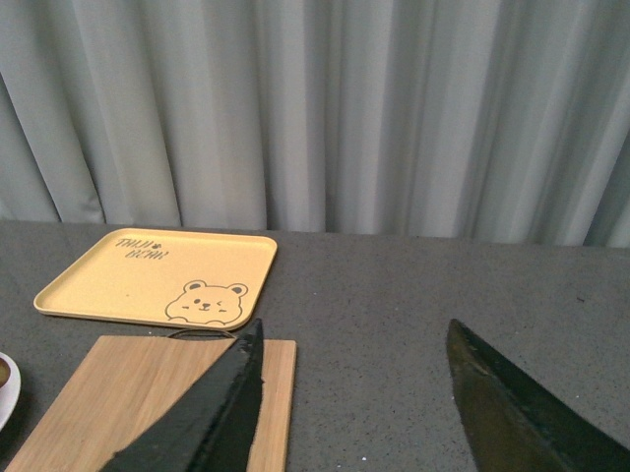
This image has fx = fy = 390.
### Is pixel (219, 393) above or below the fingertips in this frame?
below

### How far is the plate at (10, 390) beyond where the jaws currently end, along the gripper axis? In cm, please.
18.5cm

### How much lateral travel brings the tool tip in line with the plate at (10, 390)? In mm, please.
left by 314mm

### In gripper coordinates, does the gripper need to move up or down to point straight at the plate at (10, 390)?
down

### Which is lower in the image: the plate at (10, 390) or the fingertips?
the plate at (10, 390)

